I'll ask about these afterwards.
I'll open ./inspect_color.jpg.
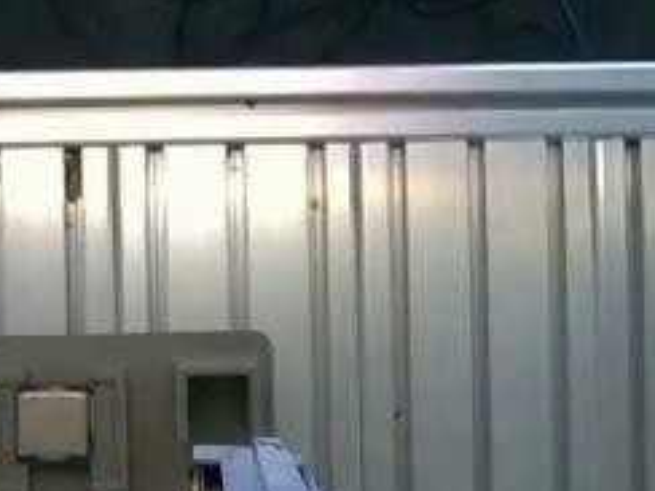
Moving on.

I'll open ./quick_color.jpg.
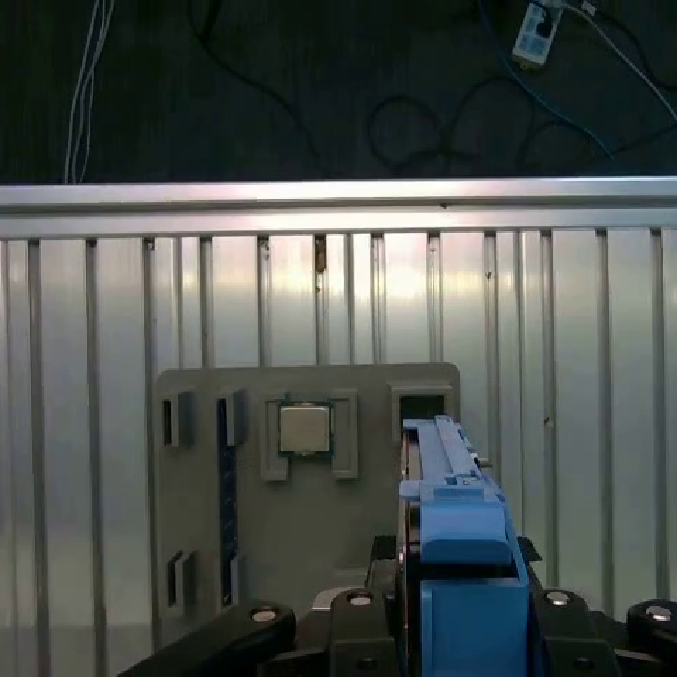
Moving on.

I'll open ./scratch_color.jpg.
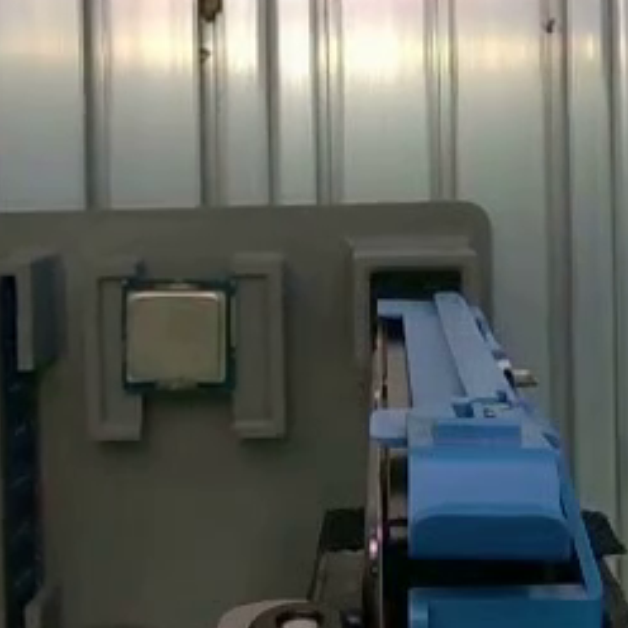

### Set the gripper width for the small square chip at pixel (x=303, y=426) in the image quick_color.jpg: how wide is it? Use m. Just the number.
0.033

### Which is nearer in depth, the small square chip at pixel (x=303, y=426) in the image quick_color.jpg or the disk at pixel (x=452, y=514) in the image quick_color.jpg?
disk

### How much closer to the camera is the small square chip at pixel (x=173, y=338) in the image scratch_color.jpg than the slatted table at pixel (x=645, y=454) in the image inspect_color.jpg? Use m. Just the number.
0.204

